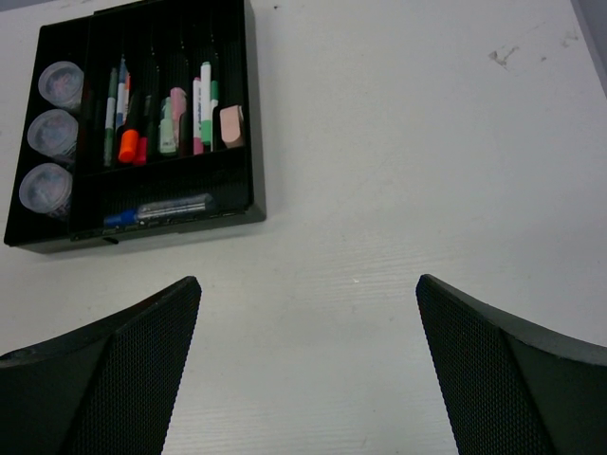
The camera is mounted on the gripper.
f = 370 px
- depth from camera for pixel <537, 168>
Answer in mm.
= 396
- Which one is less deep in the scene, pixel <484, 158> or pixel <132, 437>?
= pixel <132, 437>
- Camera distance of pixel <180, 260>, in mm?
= 432
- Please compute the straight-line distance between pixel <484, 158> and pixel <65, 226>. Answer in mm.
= 505
